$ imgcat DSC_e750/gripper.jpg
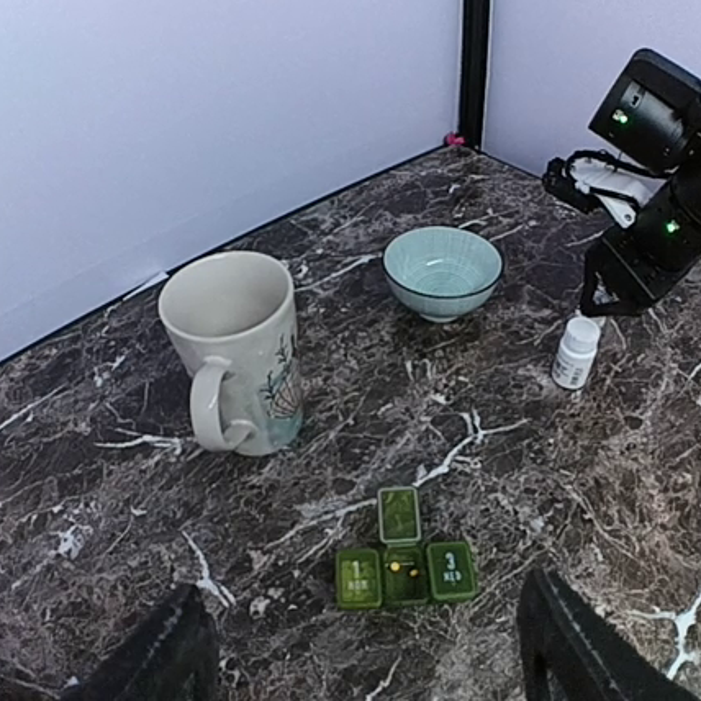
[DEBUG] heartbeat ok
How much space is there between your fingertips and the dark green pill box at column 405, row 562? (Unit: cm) 27.0
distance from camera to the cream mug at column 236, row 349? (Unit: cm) 33.9
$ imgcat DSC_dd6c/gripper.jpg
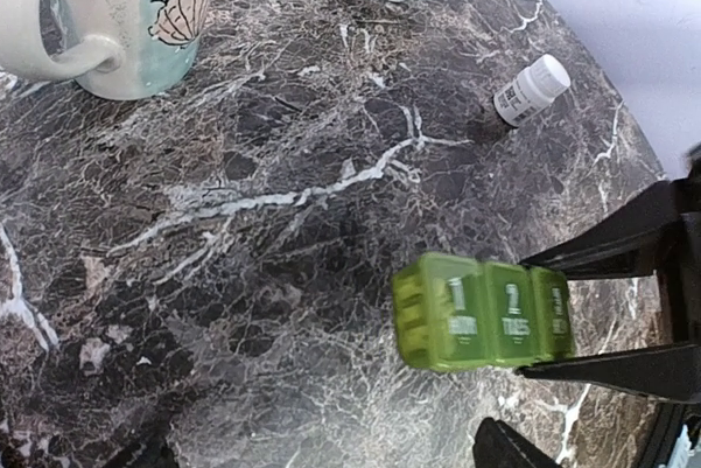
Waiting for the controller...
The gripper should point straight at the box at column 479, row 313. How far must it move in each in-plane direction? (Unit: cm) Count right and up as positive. 5.4, 0.9
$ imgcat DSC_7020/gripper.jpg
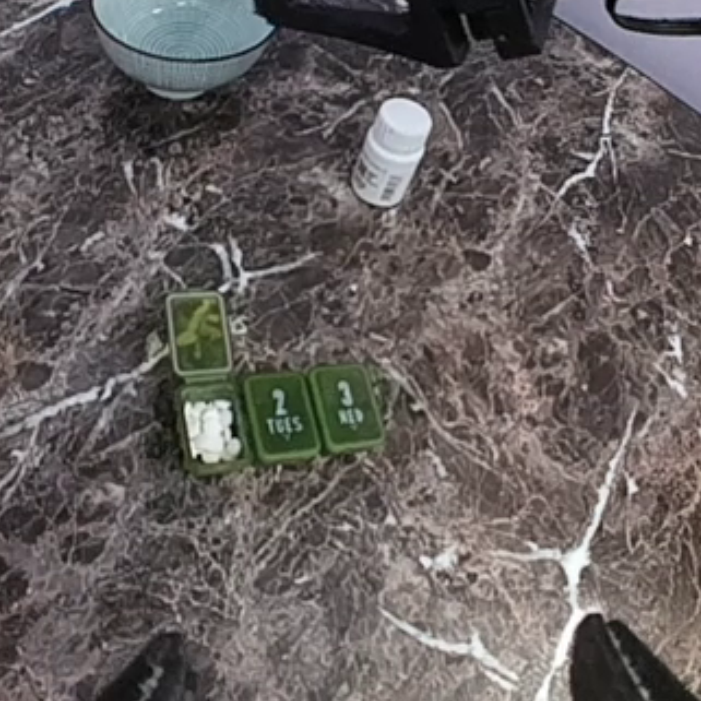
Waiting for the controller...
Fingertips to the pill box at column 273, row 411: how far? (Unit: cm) 22.8
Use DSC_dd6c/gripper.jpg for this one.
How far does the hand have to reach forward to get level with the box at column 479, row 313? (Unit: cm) 4.8
